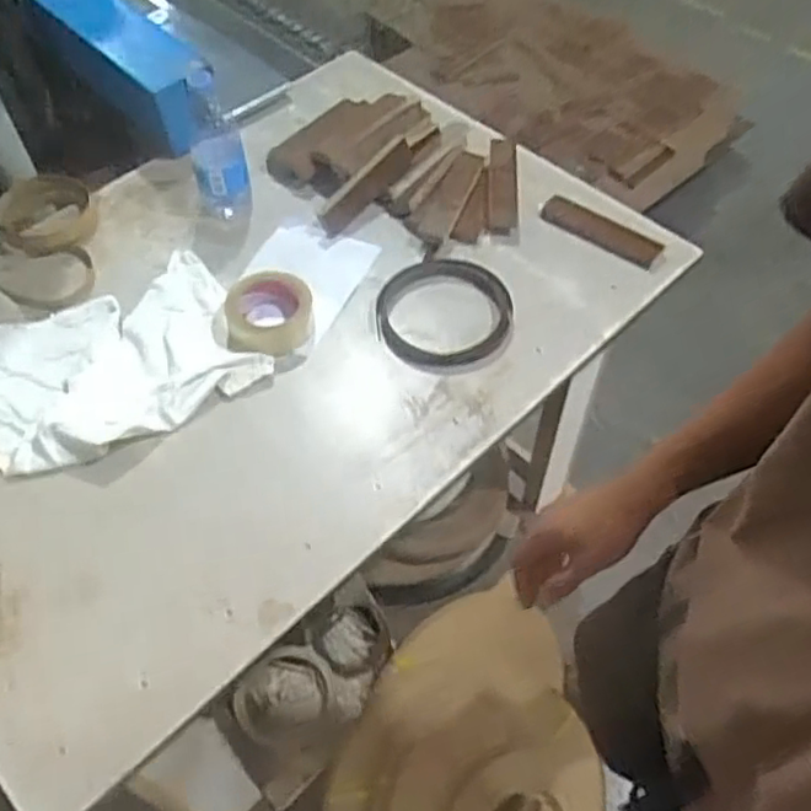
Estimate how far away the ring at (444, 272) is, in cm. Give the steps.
Endpoints: (375, 314), (513, 314)
Real size ≈ 17.9 cm
Apparent size = 513 − 375 = 138 px
Focal length ≈ 790 px
Distance = focal length × real size / apparent size = 790 × 17.9 / 138 = 102.5 cm
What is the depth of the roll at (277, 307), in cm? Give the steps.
Endpoints: (224, 314), (312, 314)
Real size ≈ 11.1 cm
Apparent size = 312 − 224 = 88 px
Distance = focal length × real size / apparent size = 790 × 11.1 / 88 = 99.6 cm
